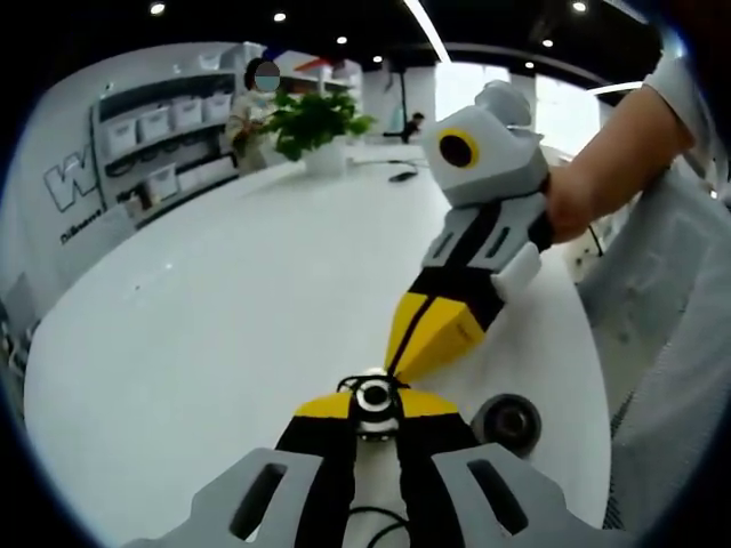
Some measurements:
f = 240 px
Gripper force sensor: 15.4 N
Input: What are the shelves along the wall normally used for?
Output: They are used for storing and organising things.
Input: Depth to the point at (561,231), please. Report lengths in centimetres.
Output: 14.1 cm
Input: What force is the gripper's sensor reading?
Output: 15.4 N
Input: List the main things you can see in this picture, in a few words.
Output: Grippers, white table, plant, shelves, bins, people
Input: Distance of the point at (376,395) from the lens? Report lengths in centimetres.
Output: 12.1 cm
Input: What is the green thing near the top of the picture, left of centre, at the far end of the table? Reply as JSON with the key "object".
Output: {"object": "potted plant"}
